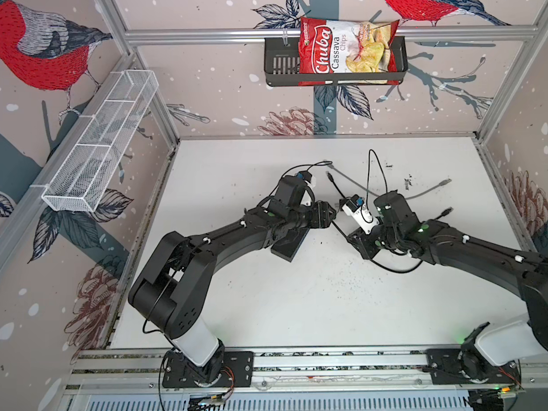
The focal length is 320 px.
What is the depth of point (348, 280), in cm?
88.4
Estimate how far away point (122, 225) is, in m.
0.963
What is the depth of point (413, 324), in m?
0.819
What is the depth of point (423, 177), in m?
1.118
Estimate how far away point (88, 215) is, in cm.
82.7
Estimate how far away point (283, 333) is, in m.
0.815
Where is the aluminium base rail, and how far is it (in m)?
(388, 368), 0.754 m
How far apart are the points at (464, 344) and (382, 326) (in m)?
0.199
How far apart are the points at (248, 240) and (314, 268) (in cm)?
36.5
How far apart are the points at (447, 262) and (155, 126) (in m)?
1.072
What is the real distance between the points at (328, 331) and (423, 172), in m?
0.610
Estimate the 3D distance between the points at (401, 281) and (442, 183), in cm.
38.9
